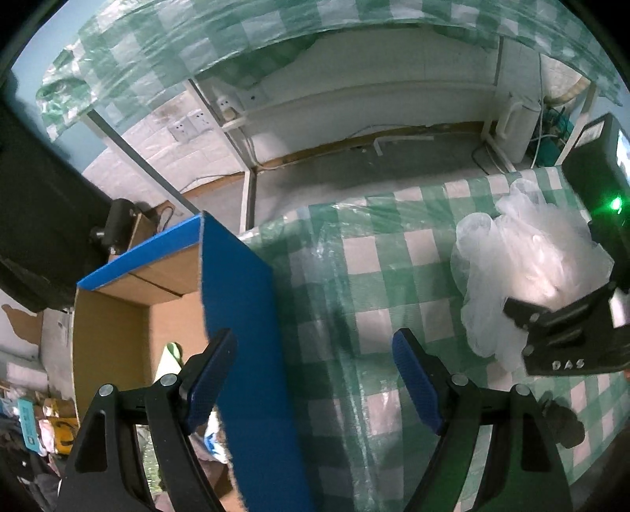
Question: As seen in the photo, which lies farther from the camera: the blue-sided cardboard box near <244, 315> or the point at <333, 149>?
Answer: the point at <333, 149>

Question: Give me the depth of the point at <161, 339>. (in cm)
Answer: 24.5cm

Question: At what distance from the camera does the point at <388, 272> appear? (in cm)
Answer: 20.4cm

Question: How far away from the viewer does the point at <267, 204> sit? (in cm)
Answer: 75.1cm

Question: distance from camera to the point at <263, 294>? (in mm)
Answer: 201mm

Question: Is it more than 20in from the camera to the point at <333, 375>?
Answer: nope

